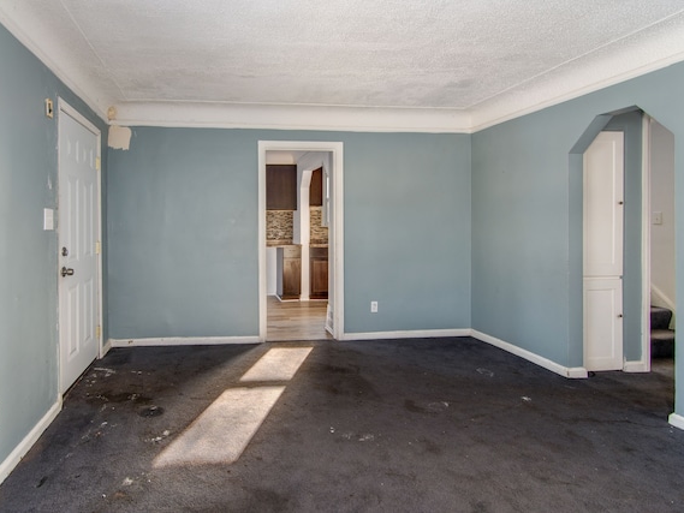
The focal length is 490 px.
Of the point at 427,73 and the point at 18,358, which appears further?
the point at 427,73

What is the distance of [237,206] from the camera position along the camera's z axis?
4.77 metres

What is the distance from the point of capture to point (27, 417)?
99.2 inches

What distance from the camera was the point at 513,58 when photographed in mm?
3316

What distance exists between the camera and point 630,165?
12.7 feet

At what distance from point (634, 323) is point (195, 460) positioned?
3.48 metres

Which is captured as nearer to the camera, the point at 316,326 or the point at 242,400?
the point at 242,400

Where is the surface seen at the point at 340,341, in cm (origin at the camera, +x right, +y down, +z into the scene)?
(-1, 85, 489)

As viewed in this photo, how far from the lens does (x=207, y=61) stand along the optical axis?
11.0 feet

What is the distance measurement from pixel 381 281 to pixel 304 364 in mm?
1332

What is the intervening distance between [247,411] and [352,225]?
239cm

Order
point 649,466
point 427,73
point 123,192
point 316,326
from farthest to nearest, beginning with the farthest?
point 316,326, point 123,192, point 427,73, point 649,466

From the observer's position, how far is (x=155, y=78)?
3714 mm

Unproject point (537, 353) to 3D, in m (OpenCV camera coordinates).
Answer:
(1.64, 0.82, 4.11)

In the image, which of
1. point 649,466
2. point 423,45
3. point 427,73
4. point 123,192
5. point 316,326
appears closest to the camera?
point 649,466

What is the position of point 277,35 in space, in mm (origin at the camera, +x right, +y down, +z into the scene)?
(-382, -1302, 2877)

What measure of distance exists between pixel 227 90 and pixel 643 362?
403 cm

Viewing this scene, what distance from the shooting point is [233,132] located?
472 cm

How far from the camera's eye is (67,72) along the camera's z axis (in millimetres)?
3245

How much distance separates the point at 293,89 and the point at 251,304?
6.82 ft

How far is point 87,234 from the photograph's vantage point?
3.84 meters

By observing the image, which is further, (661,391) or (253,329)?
(253,329)

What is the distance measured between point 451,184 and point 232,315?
8.50ft
